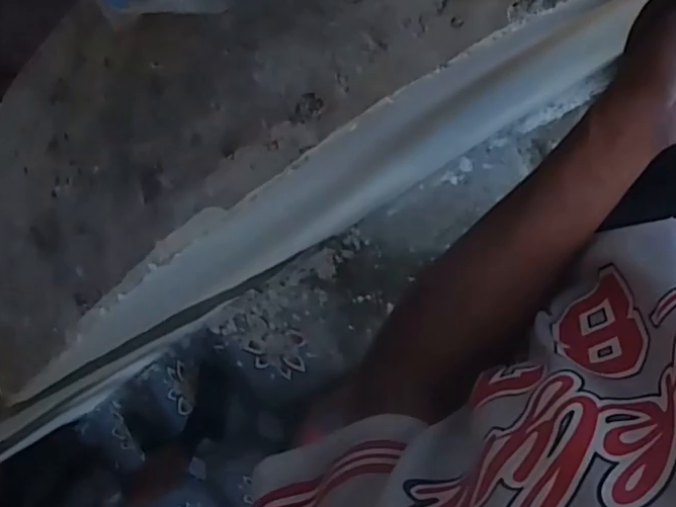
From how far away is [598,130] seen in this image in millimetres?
371

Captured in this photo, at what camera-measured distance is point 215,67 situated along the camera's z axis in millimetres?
412

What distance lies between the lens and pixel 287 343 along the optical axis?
1.792 meters

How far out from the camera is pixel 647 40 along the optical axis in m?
0.354

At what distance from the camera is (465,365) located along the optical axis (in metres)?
0.393

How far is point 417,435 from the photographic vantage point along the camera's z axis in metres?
0.334

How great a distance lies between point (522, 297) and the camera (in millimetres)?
390

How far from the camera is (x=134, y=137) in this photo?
0.451 metres
